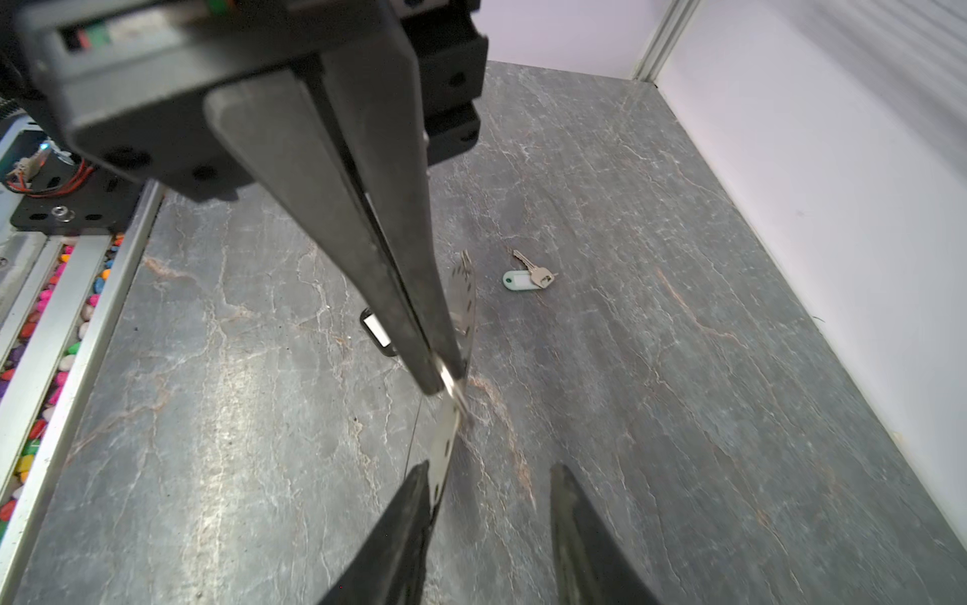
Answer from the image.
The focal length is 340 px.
**Question:** Fingertips to the white-tagged key at column 542, row 276: how far? Reply in plain English.
**Answer:** approx 27.9 cm

